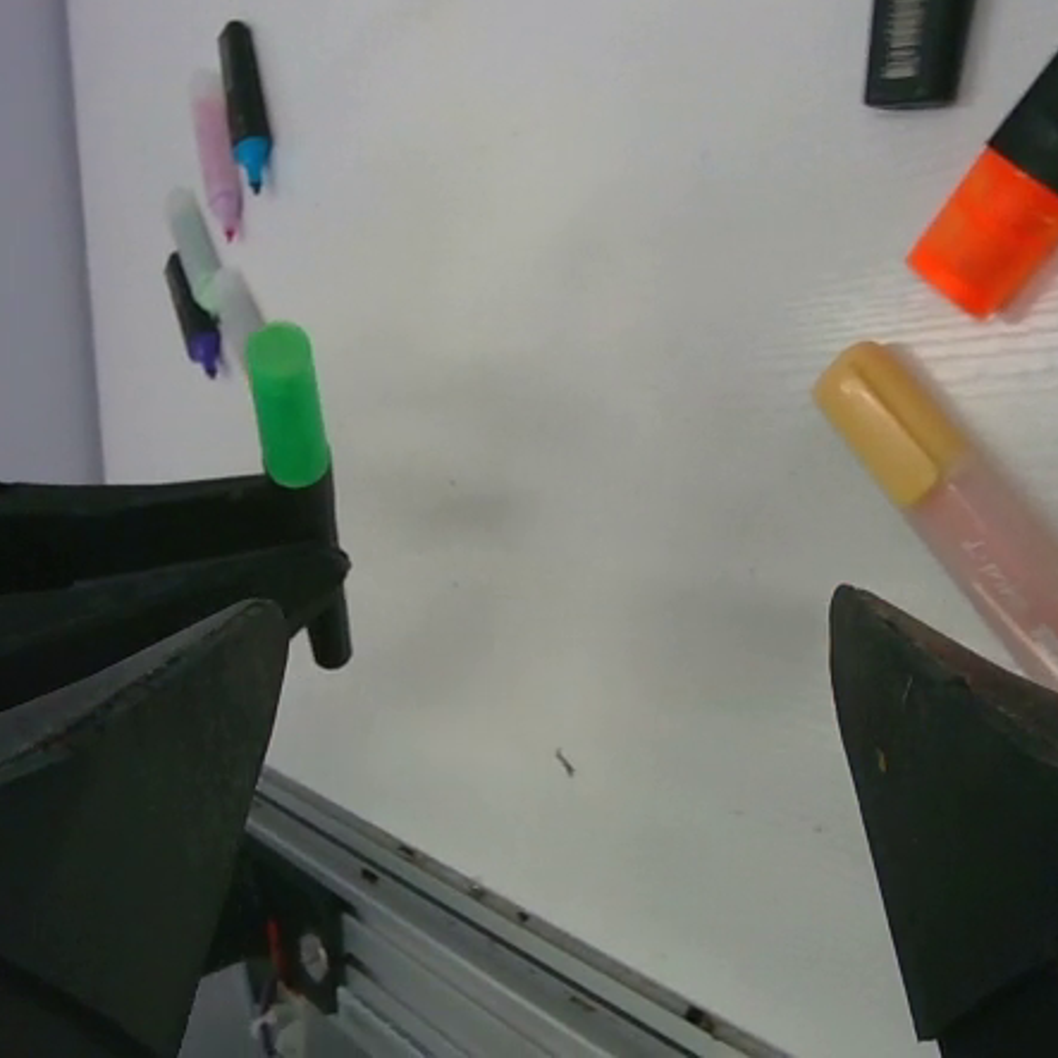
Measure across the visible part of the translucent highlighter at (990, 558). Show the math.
Physical size ≈ 2.4 cm
Edge pixels: (960, 585), (1035, 518)
Apparent size = √((1035 - 960)² + (585 - 518)²) = 101 px
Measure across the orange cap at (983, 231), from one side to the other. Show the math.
Physical size ≈ 2.5 cm
Edge pixels: (947, 205), (1036, 269)
Apparent size = √((1036 - 947)² + (269 - 205)²) = 110 px
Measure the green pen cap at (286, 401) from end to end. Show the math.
Physical size ≈ 4.0 cm
Edge pixels: (272, 323), (302, 487)
Apparent size = √((302 - 272)² + (487 - 323)²) = 167 px
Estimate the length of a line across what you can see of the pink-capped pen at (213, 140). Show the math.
Physical size ≈ 9.6 cm
Edge pixels: (202, 72), (231, 239)
Apparent size = √((231 - 202)² + (239 - 72)²) = 169 px
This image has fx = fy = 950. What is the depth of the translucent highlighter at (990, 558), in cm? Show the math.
Depth = focal length × physical size / apparent size = 950 × 2.4 / 101 = 22.6 cm
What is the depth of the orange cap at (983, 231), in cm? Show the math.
Depth = focal length × physical size / apparent size = 950 × 2.5 / 110 = 21.6 cm
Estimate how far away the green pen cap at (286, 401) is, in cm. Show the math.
Depth = focal length × physical size / apparent size = 950 × 4.0 / 167 = 22.8 cm
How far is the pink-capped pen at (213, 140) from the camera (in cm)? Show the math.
Depth = focal length × physical size / apparent size = 950 × 9.6 / 169 = 54.0 cm
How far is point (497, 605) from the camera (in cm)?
38.8
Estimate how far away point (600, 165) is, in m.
0.323
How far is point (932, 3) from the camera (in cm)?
22.0
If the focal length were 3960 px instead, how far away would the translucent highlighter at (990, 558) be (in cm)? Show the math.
Depth = focal length × physical size / apparent size = 3960 × 2.4 / 101 = 94.1 cm
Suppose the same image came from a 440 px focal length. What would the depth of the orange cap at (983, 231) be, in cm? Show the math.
Depth = focal length × physical size / apparent size = 440 × 2.5 / 110 = 10.0 cm
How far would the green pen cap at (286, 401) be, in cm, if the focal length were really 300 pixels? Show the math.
Depth = focal length × physical size / apparent size = 300 × 4.0 / 167 = 7.2 cm
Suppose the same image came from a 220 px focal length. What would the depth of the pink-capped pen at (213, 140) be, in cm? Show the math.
Depth = focal length × physical size / apparent size = 220 × 9.6 / 169 = 12.5 cm
